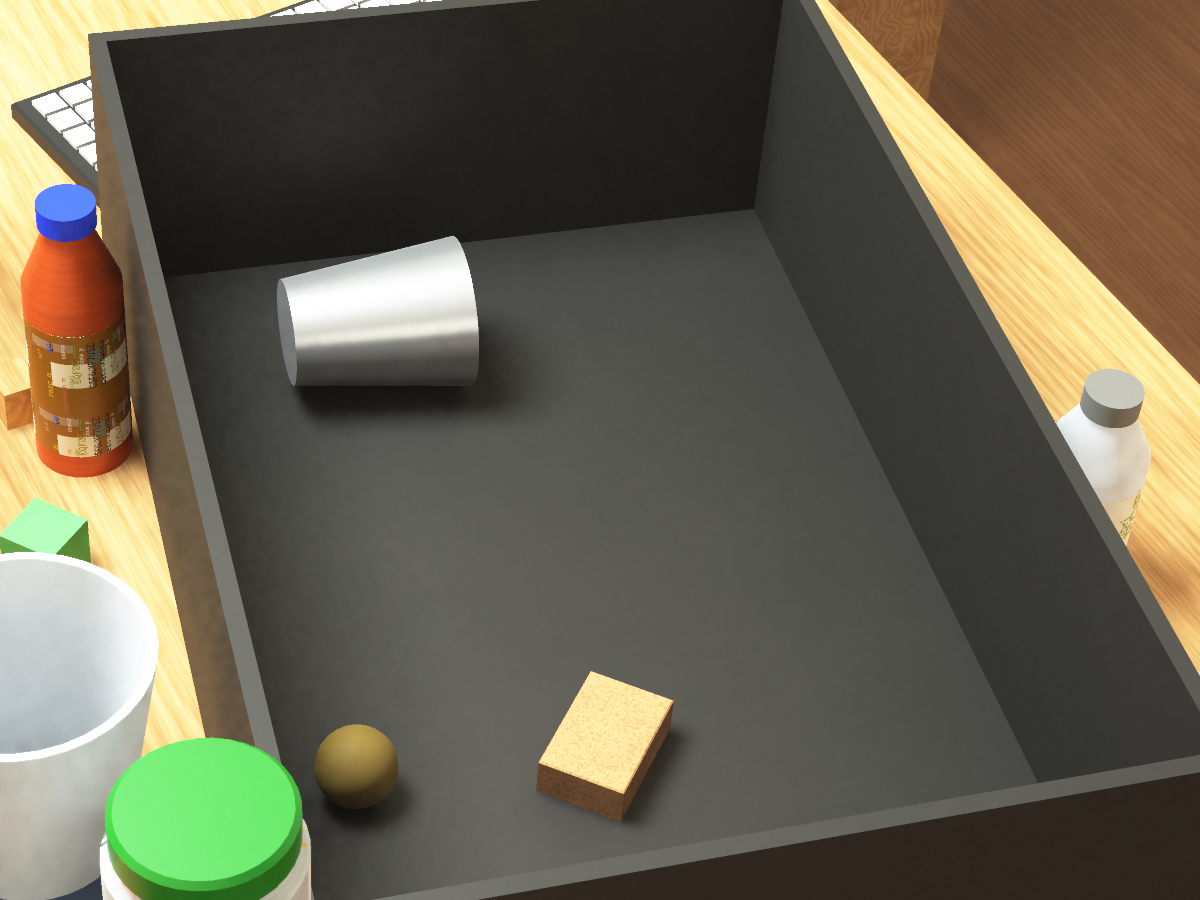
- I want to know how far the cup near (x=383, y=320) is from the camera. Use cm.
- Around 144 centimeters.
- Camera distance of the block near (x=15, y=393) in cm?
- Around 144 centimeters.
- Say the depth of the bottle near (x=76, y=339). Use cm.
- Around 137 centimeters.
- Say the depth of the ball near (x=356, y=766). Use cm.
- Around 126 centimeters.
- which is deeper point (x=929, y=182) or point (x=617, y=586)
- Point (x=929, y=182).
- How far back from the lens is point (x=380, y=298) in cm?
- Around 144 centimeters.
